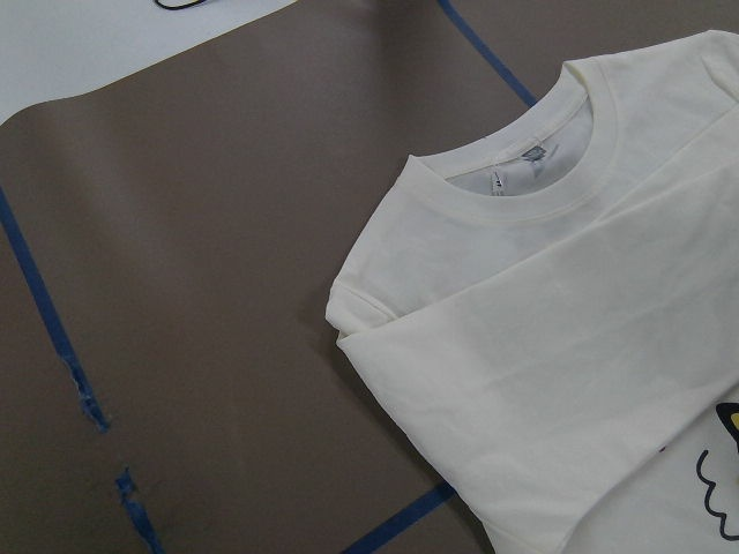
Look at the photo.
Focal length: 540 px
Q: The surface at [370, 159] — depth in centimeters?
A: 41.8 centimetres.
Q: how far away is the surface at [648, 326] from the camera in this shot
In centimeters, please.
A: 36.7 centimetres.
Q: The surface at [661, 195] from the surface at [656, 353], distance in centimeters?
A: 12.7 centimetres.
